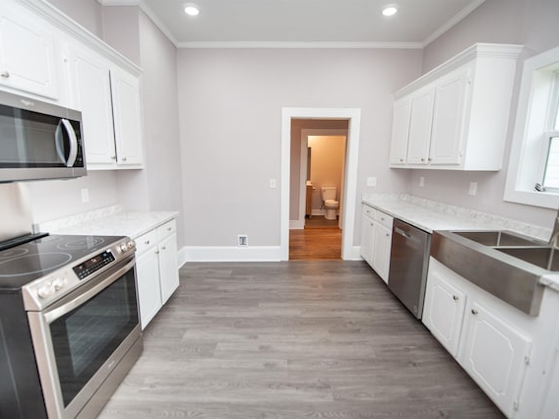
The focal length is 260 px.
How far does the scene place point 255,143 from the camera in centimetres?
374

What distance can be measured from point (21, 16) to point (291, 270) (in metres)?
3.33

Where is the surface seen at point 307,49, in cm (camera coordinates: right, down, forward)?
(39, -221, 354)

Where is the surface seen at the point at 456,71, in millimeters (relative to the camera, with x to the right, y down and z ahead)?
(1642, -1284, 2374)

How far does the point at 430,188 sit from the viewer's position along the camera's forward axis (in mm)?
3296

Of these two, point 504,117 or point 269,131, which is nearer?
point 504,117

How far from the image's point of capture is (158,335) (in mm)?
2255

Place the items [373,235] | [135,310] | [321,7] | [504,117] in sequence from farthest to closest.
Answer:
[373,235]
[321,7]
[504,117]
[135,310]

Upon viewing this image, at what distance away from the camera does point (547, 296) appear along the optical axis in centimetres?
126

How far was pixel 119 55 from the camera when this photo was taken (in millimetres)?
2251

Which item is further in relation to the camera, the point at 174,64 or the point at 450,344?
the point at 174,64

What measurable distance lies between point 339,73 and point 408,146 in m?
1.42

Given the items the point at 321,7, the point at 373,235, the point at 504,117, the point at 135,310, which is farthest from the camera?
the point at 373,235

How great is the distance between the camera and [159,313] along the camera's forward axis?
259 cm

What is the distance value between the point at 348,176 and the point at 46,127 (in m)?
3.32

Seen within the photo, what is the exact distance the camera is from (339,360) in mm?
1996

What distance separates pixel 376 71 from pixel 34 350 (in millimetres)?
4311

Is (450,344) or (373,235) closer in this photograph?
(450,344)

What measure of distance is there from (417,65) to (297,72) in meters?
1.70

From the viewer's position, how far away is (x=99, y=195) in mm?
2512

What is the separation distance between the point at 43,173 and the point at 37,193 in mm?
649

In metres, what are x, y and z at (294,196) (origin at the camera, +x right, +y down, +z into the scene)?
(0.36, -0.31, 5.97)

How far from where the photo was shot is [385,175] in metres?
3.83
